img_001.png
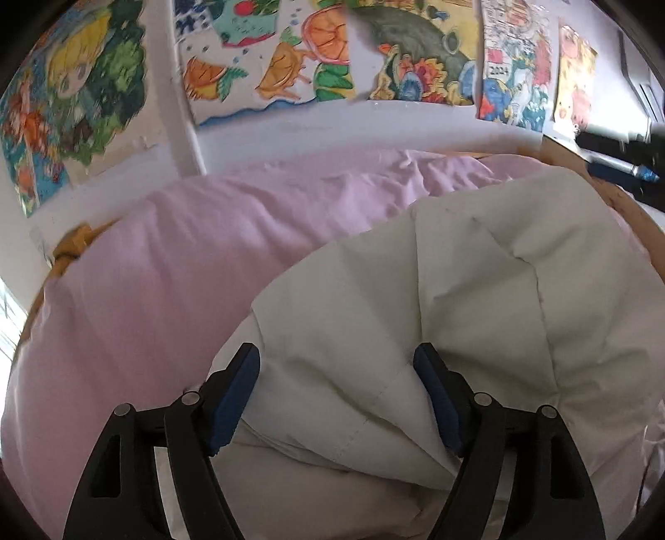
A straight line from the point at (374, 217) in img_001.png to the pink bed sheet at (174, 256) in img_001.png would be 0.194 m long.
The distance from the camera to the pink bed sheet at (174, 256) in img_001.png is 0.196 m.
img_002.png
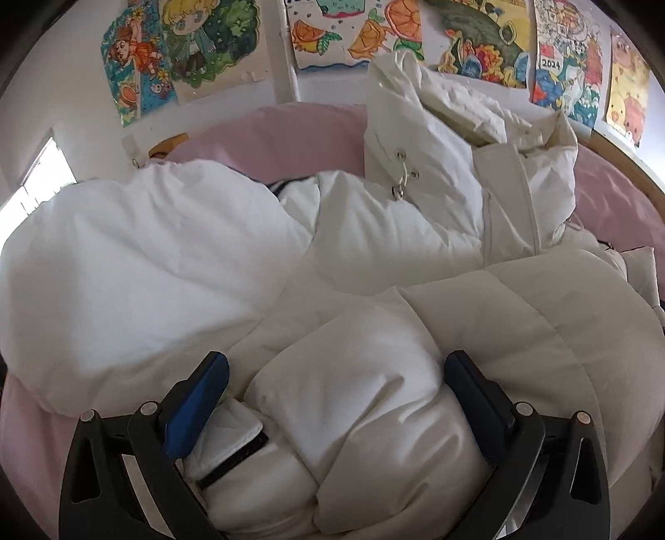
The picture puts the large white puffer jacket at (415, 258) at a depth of 0.144 m.
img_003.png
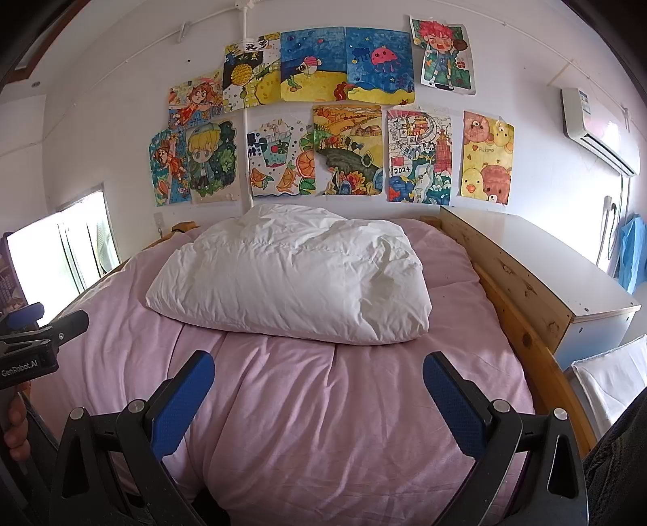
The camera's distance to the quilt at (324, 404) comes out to 0.292 m.
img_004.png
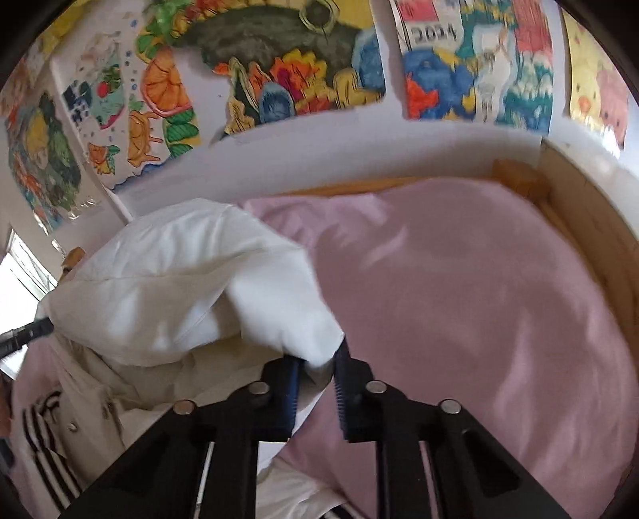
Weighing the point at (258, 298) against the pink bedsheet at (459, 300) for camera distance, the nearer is the point at (258, 298).
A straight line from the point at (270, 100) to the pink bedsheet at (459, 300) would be 0.314 m long.
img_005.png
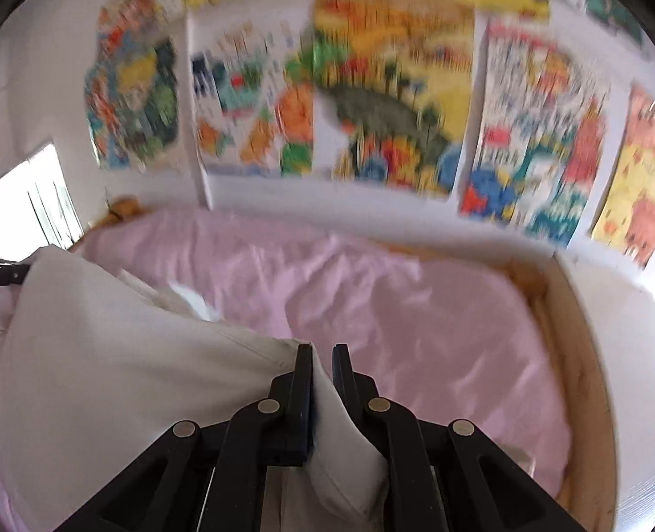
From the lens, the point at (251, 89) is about 0.426 m away.
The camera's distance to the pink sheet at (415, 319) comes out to 0.358 m.
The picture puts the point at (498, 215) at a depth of 0.434 m.
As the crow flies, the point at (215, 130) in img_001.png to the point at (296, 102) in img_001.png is 0.138 m.
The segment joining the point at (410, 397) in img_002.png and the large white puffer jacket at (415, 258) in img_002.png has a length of 0.086 m.
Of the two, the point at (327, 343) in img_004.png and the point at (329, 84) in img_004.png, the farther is the point at (329, 84) in img_004.png.
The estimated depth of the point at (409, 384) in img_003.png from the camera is 0.296 m.
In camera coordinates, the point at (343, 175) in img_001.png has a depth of 0.290 m.
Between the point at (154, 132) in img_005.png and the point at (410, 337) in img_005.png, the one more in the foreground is the point at (410, 337) in img_005.png.
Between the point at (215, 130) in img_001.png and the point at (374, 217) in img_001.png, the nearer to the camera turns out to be the point at (374, 217) in img_001.png.
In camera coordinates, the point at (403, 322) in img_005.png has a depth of 0.359 m.
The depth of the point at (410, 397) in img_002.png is 0.080 m.
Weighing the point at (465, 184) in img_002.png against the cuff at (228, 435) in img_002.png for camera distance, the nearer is the cuff at (228, 435) in img_002.png.
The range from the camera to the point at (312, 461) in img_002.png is 0.068 m.
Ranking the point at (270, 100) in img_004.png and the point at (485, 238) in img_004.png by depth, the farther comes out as the point at (270, 100) in img_004.png.
